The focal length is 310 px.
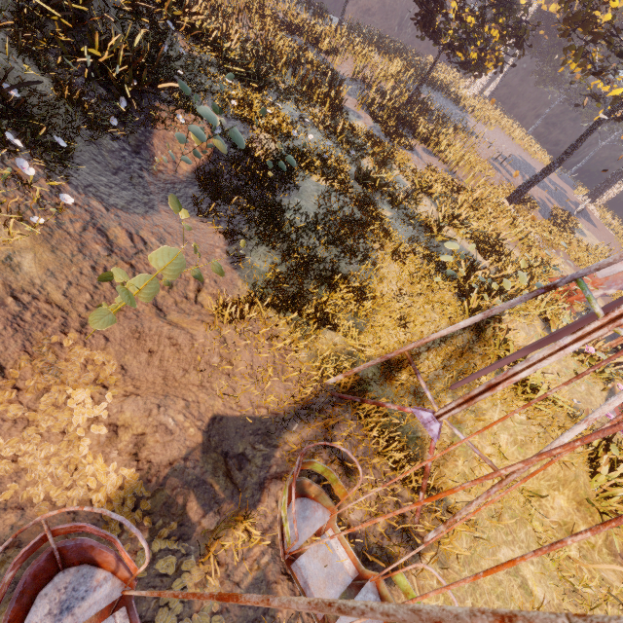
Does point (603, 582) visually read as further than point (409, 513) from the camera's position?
Yes

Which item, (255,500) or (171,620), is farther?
(255,500)

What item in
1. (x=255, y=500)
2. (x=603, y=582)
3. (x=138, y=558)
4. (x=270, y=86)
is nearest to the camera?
(x=138, y=558)

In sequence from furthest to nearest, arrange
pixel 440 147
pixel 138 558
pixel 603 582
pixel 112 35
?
1. pixel 440 147
2. pixel 112 35
3. pixel 603 582
4. pixel 138 558

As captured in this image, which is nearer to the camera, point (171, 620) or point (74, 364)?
point (171, 620)

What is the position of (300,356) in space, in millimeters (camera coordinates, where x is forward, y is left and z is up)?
(6102, 219, -887)

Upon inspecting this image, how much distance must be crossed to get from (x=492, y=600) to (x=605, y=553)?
3.64m

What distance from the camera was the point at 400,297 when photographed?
31.9 feet

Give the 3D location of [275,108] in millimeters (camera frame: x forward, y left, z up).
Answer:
(13789, 1573, 8984)

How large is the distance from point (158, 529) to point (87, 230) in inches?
202

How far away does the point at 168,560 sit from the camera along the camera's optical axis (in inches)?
156

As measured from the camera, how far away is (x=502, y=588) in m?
5.21

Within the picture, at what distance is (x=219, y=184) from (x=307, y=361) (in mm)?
6510

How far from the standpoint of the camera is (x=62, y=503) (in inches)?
163

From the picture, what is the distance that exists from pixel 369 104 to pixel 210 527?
24.5 meters

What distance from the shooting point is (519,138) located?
42.0 meters

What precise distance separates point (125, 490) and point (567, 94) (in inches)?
3173

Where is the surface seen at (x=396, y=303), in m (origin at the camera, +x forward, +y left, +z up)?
(9.51, -2.60, 0.25)

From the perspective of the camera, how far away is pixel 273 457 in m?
5.20

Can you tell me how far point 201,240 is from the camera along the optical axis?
8023 mm

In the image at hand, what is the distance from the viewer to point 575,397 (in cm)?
1093

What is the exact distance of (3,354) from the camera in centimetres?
426

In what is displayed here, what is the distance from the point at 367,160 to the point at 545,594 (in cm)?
1648
